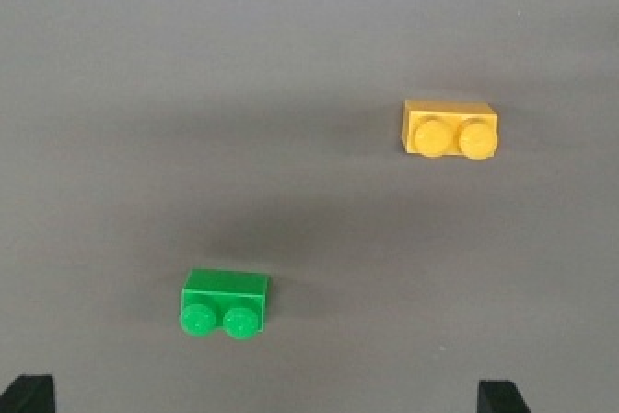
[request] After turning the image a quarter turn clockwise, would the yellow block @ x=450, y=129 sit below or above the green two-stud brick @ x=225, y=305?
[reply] below
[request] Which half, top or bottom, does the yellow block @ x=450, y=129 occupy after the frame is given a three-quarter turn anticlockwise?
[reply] bottom
